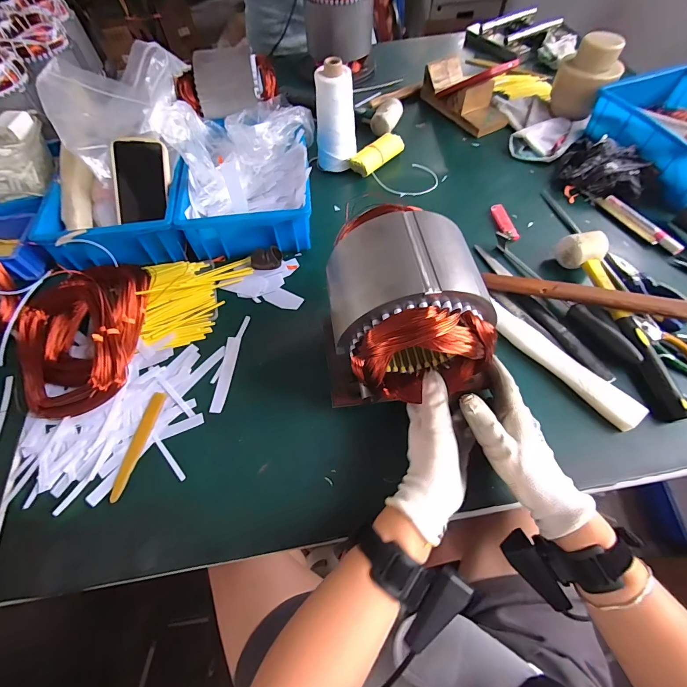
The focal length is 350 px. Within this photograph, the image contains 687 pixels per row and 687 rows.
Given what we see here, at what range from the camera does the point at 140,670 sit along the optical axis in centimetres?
90.3

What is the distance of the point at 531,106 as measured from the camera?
2.457ft

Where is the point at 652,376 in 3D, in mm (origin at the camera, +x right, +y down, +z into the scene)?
(386, 41, 436)

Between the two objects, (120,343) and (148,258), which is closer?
(120,343)

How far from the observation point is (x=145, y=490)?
0.402m

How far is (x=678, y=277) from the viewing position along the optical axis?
54.4 centimetres

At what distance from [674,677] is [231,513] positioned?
408 mm

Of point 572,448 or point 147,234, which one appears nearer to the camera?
point 572,448

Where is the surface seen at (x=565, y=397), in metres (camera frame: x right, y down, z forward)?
(0.286, 0.070, 0.449)

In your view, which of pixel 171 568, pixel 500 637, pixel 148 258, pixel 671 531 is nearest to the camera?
pixel 171 568

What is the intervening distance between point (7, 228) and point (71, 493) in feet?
1.594

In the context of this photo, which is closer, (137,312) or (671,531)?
(137,312)

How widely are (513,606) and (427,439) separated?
34.3 centimetres

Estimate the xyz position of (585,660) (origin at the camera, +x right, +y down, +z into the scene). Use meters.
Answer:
(0.310, 0.406, 0.447)

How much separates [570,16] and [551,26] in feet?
4.551

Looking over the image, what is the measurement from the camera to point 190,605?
103.0cm

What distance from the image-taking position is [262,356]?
0.481 meters

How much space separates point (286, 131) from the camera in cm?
58.0

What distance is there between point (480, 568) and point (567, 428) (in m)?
0.277

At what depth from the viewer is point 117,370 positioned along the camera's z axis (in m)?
0.452

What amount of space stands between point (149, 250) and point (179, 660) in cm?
111.4

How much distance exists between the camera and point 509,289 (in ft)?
1.681

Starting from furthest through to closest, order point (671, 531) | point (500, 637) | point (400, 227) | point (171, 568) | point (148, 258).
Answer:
point (671, 531) > point (148, 258) > point (500, 637) > point (171, 568) > point (400, 227)
